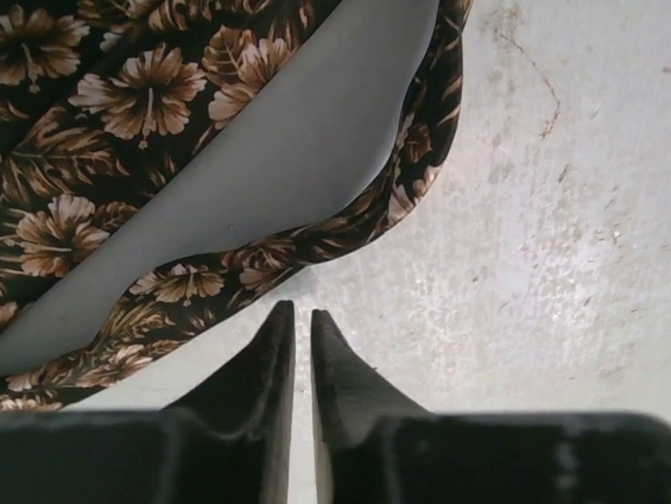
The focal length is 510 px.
Between the surface at 265,249 and the surface at 495,464, the one that comes first in depth is the surface at 495,464.
When the surface at 580,48 and the surface at 177,350 are compared by distance to the camera, the closer is the surface at 580,48.
In the comparison between the surface at 223,375 and the surface at 501,308, the closer to the camera is the surface at 223,375.
Looking through the camera, the surface at 0,147 is about 10.6 centimetres away.
The 3D distance between the surface at 223,375 and the surface at 177,350 comes to 7.3 centimetres.
The surface at 580,48 lies at a distance from the surface at 495,464 of about 13.1 centimetres.
